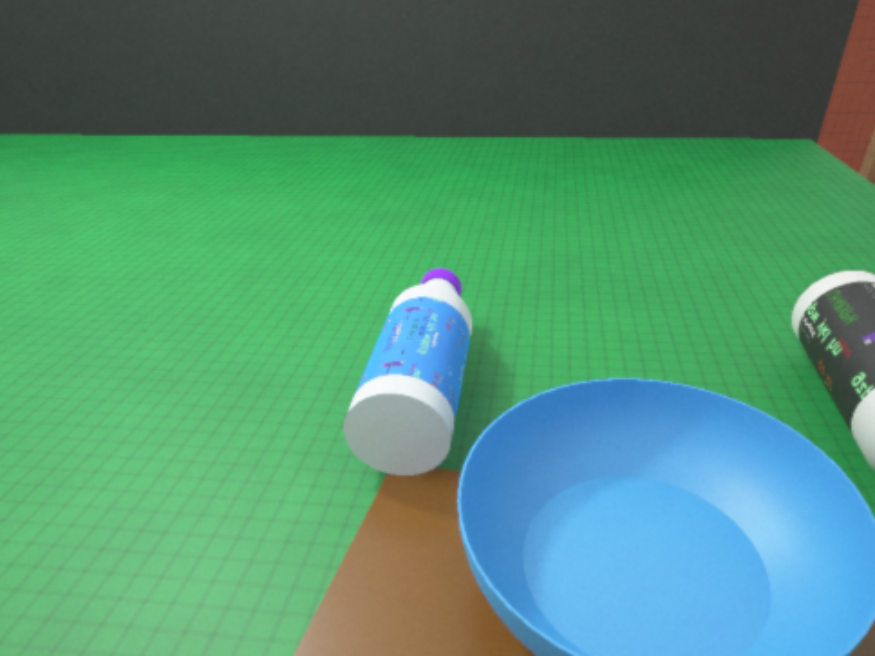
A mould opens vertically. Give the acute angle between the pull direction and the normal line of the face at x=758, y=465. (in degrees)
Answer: 58
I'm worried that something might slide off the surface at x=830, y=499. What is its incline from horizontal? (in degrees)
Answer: 77
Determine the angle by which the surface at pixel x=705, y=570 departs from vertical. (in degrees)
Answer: 90
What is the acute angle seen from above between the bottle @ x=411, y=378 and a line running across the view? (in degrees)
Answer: 82
